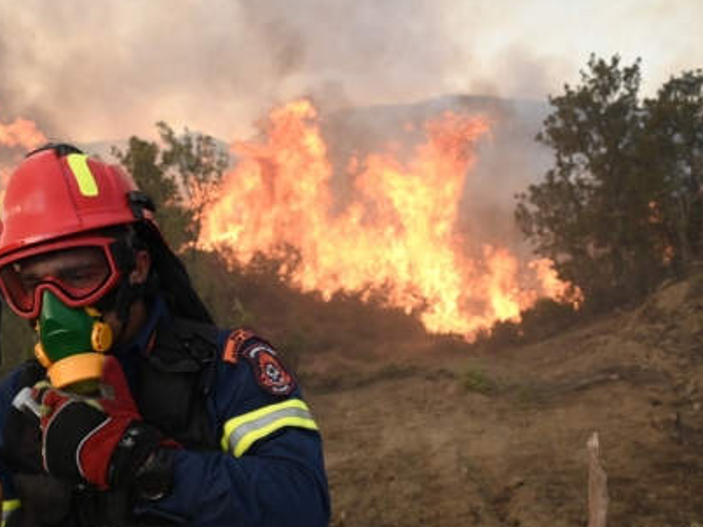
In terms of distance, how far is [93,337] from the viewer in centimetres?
177

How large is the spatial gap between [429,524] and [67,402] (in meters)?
4.85

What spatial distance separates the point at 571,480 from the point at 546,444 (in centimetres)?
126

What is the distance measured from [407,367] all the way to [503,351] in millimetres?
3497

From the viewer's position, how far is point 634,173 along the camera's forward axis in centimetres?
1605

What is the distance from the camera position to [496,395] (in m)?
10.3

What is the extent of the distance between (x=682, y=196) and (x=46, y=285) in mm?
17974

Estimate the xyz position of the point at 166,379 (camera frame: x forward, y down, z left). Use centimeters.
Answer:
(192, 39, 62)

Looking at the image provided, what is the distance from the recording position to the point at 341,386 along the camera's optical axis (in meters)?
12.1

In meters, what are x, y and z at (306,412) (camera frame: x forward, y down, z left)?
(1.90, 0.49, 0.15)

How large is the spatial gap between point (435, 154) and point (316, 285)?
688 cm

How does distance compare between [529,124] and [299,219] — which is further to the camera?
[529,124]

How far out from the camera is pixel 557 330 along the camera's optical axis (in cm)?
1615

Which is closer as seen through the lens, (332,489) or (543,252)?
(332,489)

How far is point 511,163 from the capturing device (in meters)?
34.6

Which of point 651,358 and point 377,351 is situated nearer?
point 651,358

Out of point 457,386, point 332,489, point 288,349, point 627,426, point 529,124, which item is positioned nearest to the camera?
point 332,489

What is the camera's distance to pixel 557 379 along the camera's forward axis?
436 inches

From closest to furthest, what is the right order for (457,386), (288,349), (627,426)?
(627,426)
(457,386)
(288,349)

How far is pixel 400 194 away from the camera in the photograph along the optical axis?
22.2m

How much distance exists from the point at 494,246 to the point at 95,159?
25040mm

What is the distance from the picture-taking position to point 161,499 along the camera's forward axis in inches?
62.5

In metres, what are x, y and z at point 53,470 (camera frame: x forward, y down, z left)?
(1.54, 0.57, 0.82)
